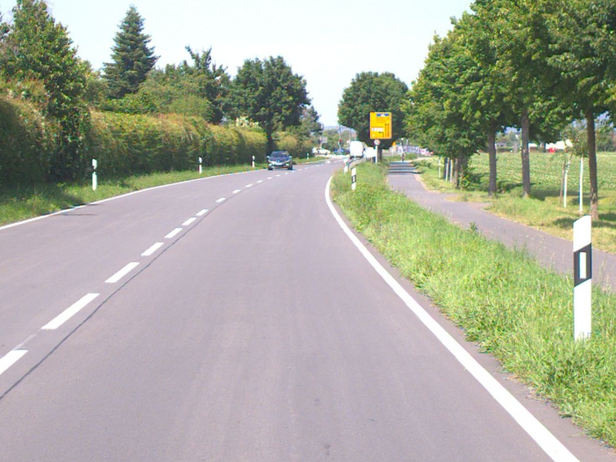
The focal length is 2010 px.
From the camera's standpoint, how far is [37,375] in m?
13.5

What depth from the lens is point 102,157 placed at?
75106 mm

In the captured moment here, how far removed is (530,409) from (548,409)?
0.34 feet

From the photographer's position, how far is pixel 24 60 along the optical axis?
67959 millimetres

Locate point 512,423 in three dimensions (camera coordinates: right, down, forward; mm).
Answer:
(1166, 1089, 11500)

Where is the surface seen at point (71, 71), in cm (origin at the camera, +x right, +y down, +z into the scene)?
(-804, -537, 6793)

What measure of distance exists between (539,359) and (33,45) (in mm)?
55747

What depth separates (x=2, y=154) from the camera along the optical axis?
4998 centimetres

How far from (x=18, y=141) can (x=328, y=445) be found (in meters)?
43.2

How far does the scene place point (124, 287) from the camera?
72.7 feet

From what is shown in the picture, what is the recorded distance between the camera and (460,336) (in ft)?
55.5

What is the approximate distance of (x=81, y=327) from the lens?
17281mm

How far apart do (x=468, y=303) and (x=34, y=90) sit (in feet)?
151

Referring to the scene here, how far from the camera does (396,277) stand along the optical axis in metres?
25.0

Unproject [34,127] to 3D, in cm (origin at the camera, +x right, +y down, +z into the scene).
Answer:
(-753, -281, 5509)

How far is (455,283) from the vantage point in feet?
69.6

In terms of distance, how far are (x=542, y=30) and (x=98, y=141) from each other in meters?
24.6
